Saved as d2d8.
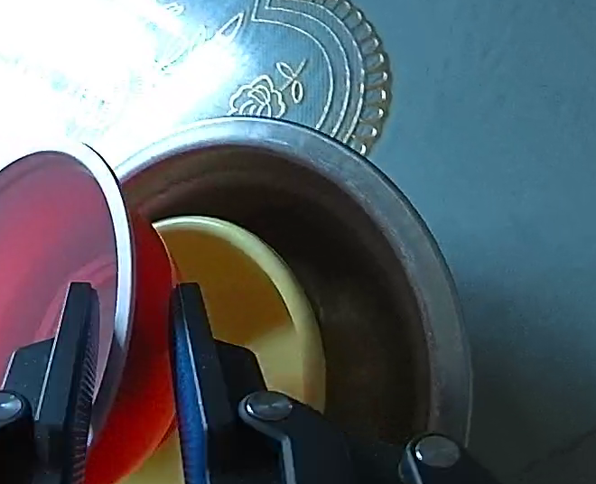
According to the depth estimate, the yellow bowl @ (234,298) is 0.19 meters from the camera.
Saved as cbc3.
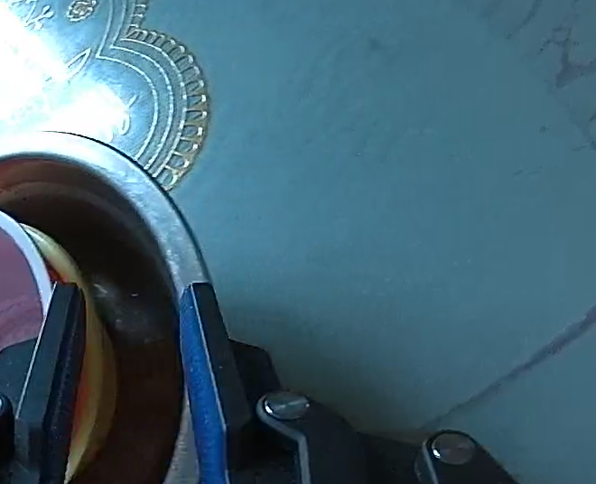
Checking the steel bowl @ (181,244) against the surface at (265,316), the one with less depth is the steel bowl @ (181,244).
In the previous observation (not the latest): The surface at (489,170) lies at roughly 0.19 meters from the camera.
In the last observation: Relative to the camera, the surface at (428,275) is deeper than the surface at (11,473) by 0.11 meters.
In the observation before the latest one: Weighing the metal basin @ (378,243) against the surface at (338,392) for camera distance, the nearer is the metal basin @ (378,243).
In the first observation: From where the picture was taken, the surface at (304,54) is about 0.24 meters away.
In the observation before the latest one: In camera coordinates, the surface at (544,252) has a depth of 0.17 meters.
